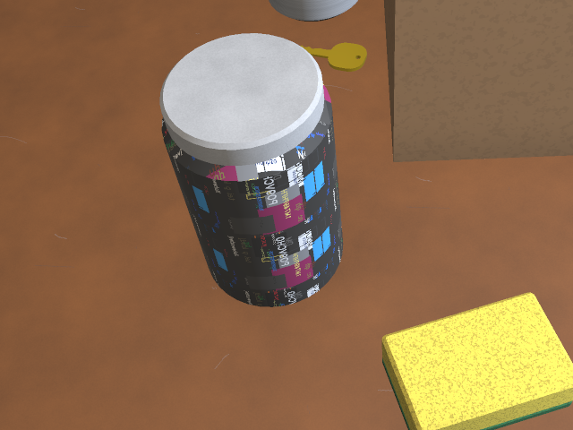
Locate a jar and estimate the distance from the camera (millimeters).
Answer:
[256,165], 345 millimeters

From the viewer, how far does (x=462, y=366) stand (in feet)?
1.25

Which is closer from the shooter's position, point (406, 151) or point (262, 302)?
point (262, 302)

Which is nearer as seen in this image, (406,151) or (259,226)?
(259,226)

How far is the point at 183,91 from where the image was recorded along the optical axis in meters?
0.36

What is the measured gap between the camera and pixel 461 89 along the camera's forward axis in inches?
17.61

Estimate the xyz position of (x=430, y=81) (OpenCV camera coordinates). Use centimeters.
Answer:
(8.6, -7.9, 44.4)

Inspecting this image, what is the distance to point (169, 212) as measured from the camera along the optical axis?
1.634ft

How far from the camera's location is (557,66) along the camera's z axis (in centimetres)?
43.0

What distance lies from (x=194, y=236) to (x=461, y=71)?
195 millimetres

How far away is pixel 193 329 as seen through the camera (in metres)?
0.44

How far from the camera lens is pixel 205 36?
0.60 metres

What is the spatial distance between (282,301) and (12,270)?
0.598 feet

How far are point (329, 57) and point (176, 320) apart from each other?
24.0cm

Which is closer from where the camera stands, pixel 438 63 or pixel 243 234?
pixel 243 234

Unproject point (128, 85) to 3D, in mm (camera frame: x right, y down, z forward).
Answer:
(-122, -100, 578)

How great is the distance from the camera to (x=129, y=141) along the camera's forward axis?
541mm

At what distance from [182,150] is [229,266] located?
0.09 meters
